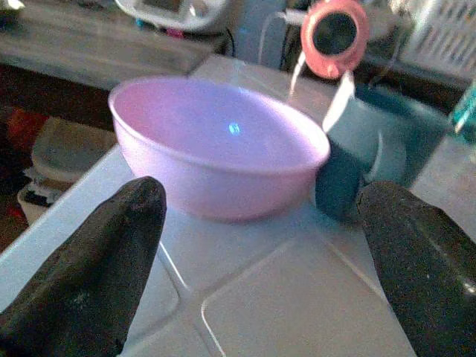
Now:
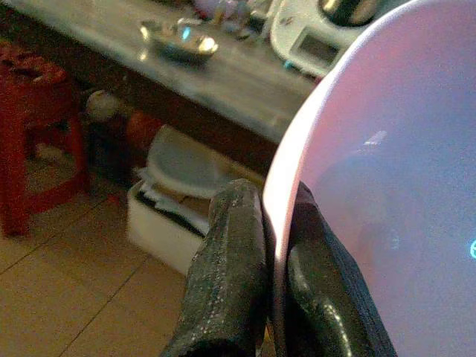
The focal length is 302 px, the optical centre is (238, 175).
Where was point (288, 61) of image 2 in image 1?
[137, 18]
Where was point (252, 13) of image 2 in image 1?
out of view
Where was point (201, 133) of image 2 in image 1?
[19, 98]
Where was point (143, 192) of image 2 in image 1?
[32, 192]
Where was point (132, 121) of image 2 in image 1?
[11, 124]
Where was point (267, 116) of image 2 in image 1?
[72, 60]
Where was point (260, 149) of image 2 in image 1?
[81, 98]
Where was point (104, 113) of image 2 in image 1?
out of view
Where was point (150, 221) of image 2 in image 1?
hidden
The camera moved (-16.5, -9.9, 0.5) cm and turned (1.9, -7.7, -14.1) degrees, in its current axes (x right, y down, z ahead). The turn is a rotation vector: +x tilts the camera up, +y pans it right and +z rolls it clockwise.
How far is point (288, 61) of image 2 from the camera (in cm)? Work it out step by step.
In image 1: (137, 18)
Lens distortion: small
Corrected for the turn = (137, 18) rotated by (-1.9, 7.7, 14.1) degrees = (219, 20)
Shift in x = 219 − 288 = -69 px
Pixels from centre = 219 − 238 = -19 px
Depth = (focal length × move right − pixels from centre × move ahead) ÷ shift = (302 × (-16.5) − (-19) × 0.5) ÷ (-69) = (-4983 − (-9.5)) ÷ (-69) = -4973.5 ÷ (-69) = 72.1 cm
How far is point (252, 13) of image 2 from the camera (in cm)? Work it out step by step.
In image 1: out of view, so can't triangulate
Estimated depth ≈ 88.3 cm
